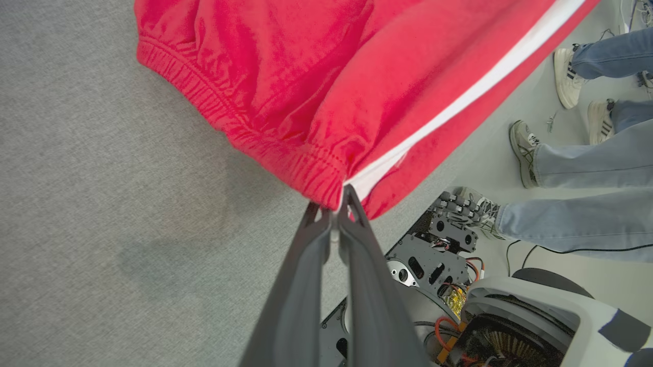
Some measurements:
**Question:** Estimate how far from the lens point x=87, y=30 is.
**Answer:** roughly 17.0 centimeters

**Question:** Please compute the straight-line distance between point x=211, y=101 and point x=61, y=223.
**Answer:** roughly 13.1 centimeters

**Question:** Roughly how far is point x=87, y=30 from point x=317, y=44 in the actual scene?
**Answer:** roughly 16.9 centimeters

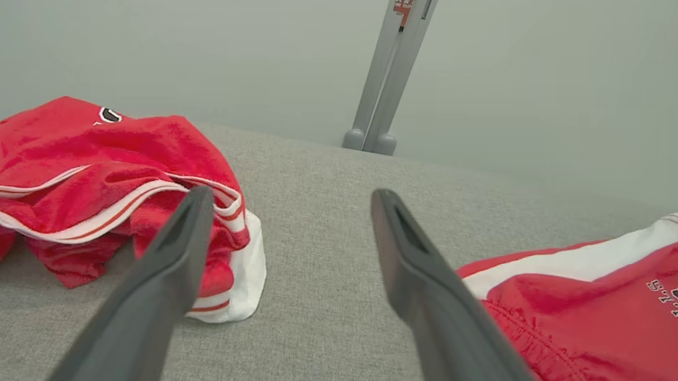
**Question:** Estimate how far from the lens point x=282, y=360 is.
**Answer:** roughly 23.5 centimeters

**Question:** Please compute the straight-line distance between point x=73, y=249 and point x=245, y=267.
**Answer:** roughly 11.2 centimeters

**Question:** Roughly how far is point x=282, y=360 from point x=574, y=106 in the actual scene?
**Answer:** roughly 79.6 centimeters

